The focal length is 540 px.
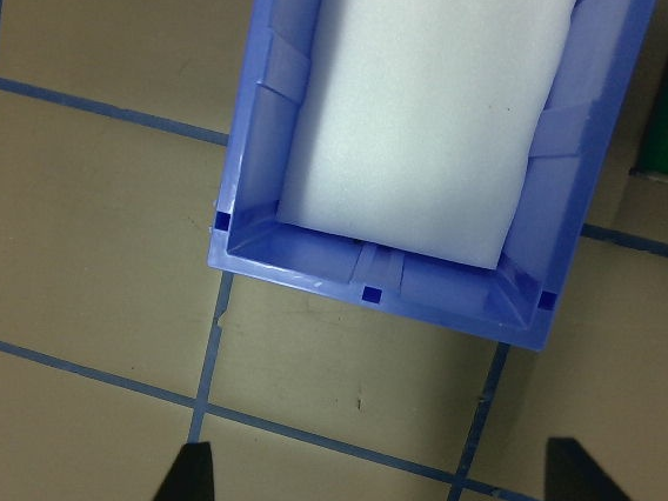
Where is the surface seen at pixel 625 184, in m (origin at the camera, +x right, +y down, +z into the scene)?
(0.220, -0.050, 0.412)

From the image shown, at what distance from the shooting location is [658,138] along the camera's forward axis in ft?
1.15

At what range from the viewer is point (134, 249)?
1.565ft

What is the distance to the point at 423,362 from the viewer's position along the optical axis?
45.8 cm

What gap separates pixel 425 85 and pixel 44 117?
12.72 inches

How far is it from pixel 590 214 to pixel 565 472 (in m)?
0.34

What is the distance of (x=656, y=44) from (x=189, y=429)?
0.49 meters

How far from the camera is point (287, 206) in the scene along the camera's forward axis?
0.42 metres

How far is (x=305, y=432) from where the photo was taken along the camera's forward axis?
0.48 metres

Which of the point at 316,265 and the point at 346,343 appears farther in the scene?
the point at 346,343

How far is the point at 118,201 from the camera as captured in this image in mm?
471

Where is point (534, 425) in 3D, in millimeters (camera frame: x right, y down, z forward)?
(168, 146, 454)

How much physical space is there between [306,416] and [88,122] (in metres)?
0.32

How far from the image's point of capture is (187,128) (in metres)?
0.45

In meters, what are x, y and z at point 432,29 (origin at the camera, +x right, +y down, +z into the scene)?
(0.069, -0.156, 0.386)

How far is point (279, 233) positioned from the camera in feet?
1.32

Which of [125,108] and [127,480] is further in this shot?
[127,480]

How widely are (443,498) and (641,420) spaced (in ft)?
0.58

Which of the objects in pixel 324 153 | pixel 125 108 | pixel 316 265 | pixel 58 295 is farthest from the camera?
pixel 58 295

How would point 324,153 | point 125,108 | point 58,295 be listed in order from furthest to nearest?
1. point 58,295
2. point 125,108
3. point 324,153

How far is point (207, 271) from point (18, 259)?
180 millimetres

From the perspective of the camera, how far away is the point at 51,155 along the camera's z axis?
1.551ft

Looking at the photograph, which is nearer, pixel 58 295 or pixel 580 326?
pixel 580 326
